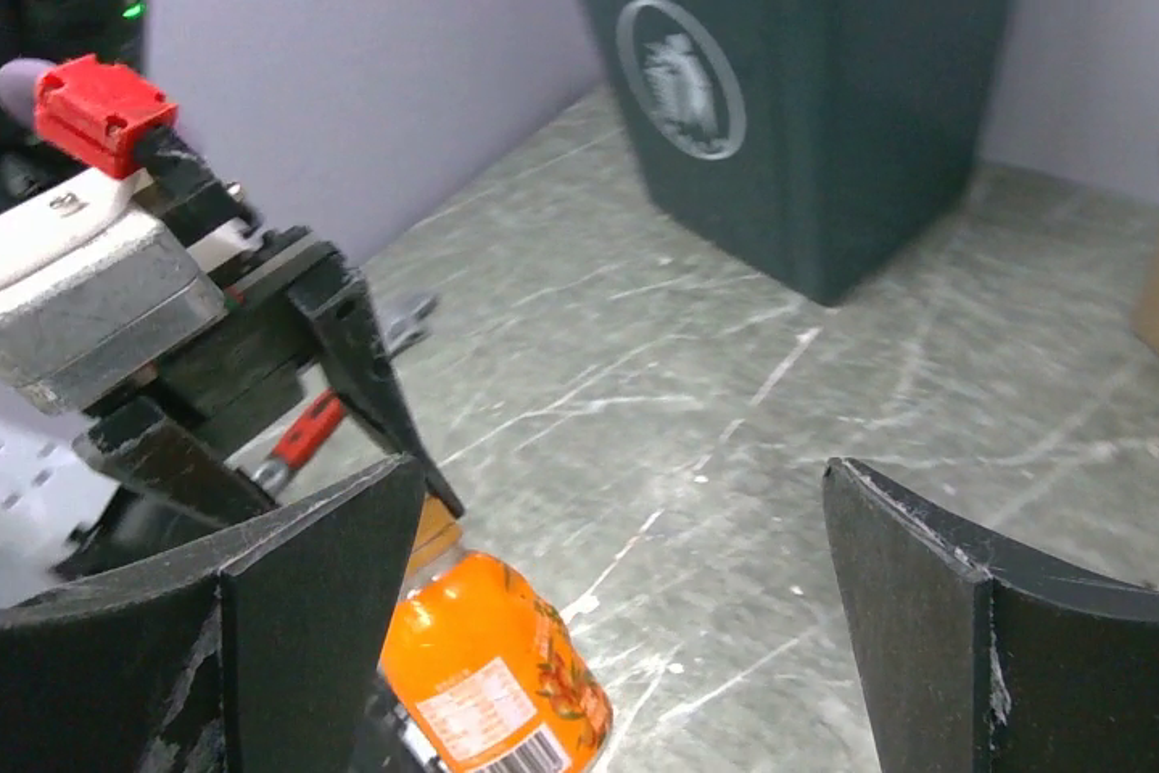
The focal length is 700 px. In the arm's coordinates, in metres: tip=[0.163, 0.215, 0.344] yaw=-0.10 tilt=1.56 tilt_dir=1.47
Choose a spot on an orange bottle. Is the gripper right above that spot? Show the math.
Orange bottle: pixel (501, 693)
Going straight down, the gripper lands: below the picture
Gap right in the picture ≈ -0.074 m
Gap up in the picture ≈ -0.009 m (as if seen from straight overhead; perspective puts the point's pixel above the landing spot)
Picture right, in the arm's axes = (cos(yaw), sin(yaw)) = (cos(-0.10), sin(-0.10)) = (0.995, -0.100)
Picture up, in the arm's axes = (-sin(yaw), cos(yaw)) = (0.100, 0.995)
Move = gap right × picture right + gap up × picture up = -0.074 × (0.995, -0.100) + (-0.009) × (0.100, 0.995) = (-0.075, -0.002) m
New position = tip + move = (0.163, 0.215) + (-0.075, -0.002) = (0.088, 0.213) m
Distance to move = √((-0.075)² + (-0.002)²) = 0.075 m
Lined up (within 0.02 m)? 0.075 ≥ 0.02, so no
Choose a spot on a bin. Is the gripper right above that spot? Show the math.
Bin: pixel (804, 103)
Going straight down, the gripper lands: below the picture
Gap right in the picture ≈ 0.079 m
Gap up in the picture ≈ 0.346 m
Picture right, in the arm's axes = (cos(yaw), sin(yaw)) = (cos(-0.10), sin(-0.10)) = (0.995, -0.100)
Picture up, in the arm's axes = (-sin(yaw), cos(yaw)) = (0.100, 0.995)
Move = gap right × picture right + gap up × picture up = 0.079 × (0.995, -0.100) + 0.346 × (0.100, 0.995) = (0.113, 0.336) m
New position = tip + move = (0.163, 0.215) + (0.113, 0.336) = (0.276, 0.551) m
Distance to move = √(0.113² + 0.336²) = 0.354 m
Lined up (within 0.02 m)? 0.354 ≥ 0.02, so no
